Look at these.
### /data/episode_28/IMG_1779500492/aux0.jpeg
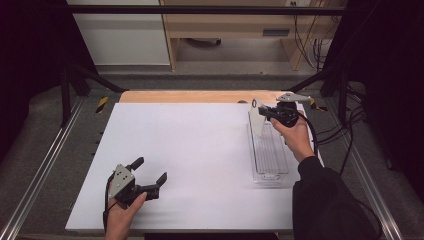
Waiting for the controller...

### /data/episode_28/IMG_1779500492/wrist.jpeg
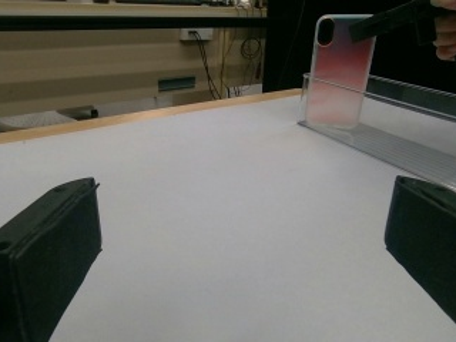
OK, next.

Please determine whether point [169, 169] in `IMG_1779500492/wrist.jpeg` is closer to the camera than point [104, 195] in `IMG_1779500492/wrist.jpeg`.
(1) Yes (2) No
(2)
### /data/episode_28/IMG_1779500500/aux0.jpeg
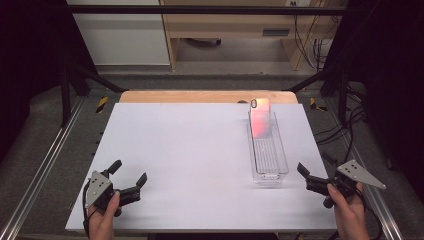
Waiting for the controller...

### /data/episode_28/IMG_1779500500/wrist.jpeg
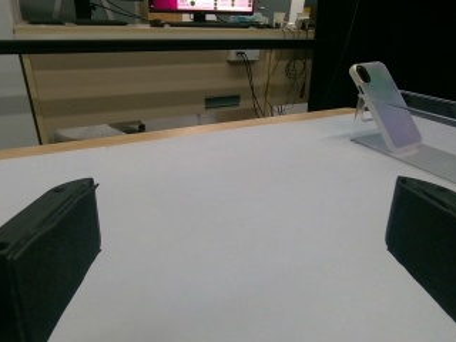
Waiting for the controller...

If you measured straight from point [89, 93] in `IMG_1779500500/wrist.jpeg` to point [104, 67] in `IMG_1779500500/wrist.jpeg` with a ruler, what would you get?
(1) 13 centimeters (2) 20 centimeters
(1)
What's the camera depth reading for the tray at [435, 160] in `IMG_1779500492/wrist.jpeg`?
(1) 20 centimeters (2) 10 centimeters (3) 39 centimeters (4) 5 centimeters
(3)
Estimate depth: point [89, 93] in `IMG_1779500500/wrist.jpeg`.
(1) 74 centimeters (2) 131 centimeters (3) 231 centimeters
(2)
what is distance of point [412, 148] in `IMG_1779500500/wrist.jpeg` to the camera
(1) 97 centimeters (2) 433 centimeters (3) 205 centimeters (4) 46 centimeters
(4)
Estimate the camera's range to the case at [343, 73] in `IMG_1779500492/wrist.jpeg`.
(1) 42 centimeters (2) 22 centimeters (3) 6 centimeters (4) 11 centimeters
(1)
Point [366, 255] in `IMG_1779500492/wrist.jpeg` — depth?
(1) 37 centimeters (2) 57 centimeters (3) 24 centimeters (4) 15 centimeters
(3)
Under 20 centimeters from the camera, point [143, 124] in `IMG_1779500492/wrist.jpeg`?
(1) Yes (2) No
(2)
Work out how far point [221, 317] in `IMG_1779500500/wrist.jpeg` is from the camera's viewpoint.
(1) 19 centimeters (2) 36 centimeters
(1)
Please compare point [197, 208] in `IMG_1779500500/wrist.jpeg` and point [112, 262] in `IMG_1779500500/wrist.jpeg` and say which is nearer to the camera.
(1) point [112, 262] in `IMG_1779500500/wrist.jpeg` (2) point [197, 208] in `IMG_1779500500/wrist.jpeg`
(1)
